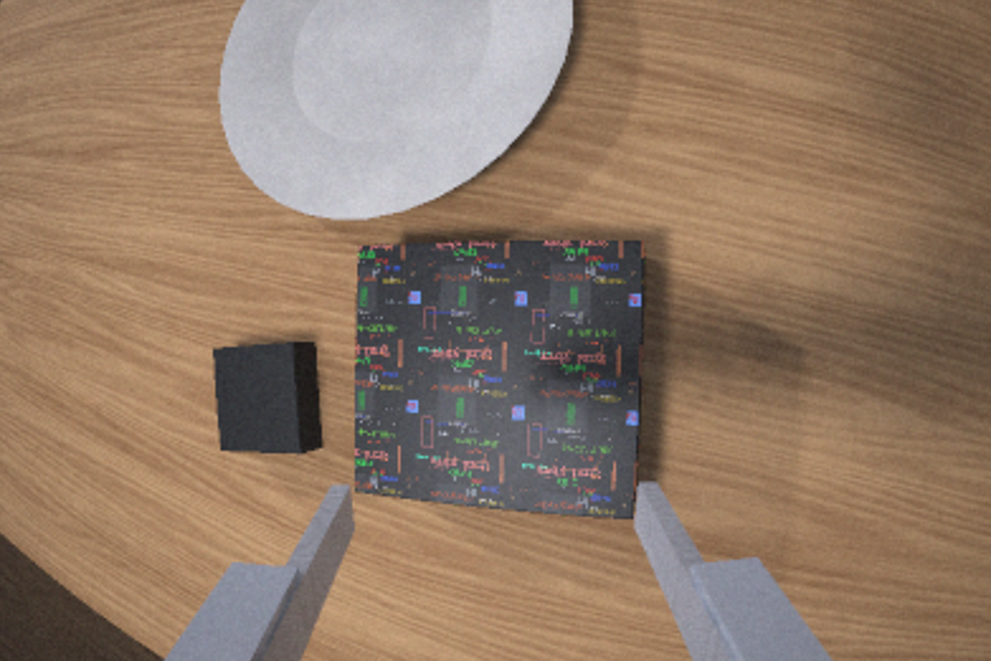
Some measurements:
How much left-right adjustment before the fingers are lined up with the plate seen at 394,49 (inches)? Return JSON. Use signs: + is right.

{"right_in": -2.5}

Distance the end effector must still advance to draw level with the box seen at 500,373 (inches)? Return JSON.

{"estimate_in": 5.0}

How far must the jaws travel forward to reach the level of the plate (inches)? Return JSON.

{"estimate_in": 9.0}

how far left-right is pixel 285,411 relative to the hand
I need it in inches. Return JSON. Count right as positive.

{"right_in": -4.9}

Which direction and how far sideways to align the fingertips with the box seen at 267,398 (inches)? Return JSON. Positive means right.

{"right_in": -5.4}

